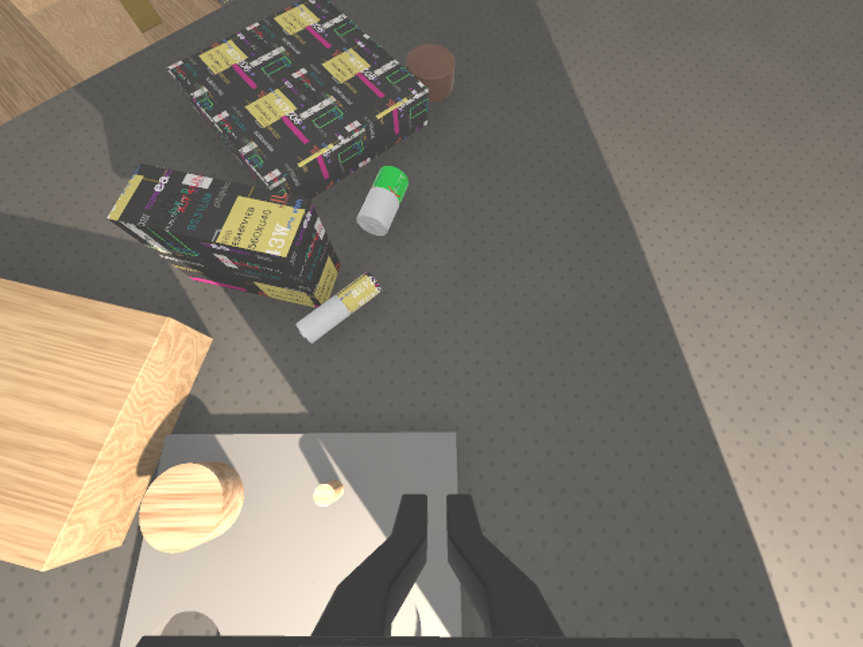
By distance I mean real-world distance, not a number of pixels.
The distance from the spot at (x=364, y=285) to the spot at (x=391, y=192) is 0.080 metres.
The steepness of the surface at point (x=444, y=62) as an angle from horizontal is 0 deg.
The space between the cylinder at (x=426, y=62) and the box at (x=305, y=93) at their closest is 0.011 metres.
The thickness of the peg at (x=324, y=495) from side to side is 0.012 metres.
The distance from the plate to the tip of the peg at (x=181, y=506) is 0.025 metres.
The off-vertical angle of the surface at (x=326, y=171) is 0 deg.
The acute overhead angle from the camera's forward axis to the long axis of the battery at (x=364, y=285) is 47 deg.
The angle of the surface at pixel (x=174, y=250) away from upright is 0 deg.
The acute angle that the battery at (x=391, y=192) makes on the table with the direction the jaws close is 71 deg.
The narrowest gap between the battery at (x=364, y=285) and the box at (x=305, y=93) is 0.090 metres.
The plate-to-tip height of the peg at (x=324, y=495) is 0.024 metres.
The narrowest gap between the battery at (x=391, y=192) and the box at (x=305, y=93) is 0.026 metres.
